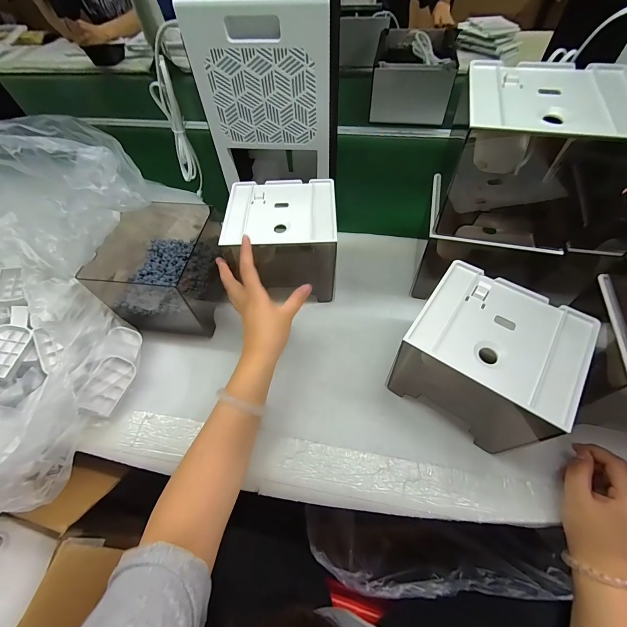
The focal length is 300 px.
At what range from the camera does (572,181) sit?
1.396 feet

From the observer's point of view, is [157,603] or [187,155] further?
[187,155]

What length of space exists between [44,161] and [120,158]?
0.282 feet

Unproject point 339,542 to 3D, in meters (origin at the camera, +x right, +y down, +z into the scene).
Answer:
(0.049, 0.425, 0.563)

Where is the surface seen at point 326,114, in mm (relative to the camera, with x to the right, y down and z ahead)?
(21, -309, 471)

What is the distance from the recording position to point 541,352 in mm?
304

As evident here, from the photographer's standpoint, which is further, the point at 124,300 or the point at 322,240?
the point at 124,300

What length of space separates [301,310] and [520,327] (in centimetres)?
30.0

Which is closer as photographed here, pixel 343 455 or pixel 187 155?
pixel 343 455

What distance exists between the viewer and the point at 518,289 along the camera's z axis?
1.145 ft

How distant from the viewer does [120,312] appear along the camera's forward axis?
1.517 ft

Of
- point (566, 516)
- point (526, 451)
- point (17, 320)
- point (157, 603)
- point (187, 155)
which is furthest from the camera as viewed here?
point (187, 155)

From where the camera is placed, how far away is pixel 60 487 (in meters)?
0.356

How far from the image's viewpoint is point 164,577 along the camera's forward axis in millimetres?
244

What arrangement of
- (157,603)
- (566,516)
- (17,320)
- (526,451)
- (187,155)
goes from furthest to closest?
(187,155) > (17,320) > (526,451) > (566,516) > (157,603)

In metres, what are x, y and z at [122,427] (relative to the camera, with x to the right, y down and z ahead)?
(-0.261, 0.156, 0.417)

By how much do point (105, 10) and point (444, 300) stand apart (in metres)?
2.311

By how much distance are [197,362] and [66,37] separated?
2.069 m

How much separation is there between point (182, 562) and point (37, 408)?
0.257 meters

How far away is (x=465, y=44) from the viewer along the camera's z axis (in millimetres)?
1174

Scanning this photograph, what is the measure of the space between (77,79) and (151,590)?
1.801 metres

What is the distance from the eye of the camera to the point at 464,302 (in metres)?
0.343

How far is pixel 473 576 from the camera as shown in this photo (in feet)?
1.546
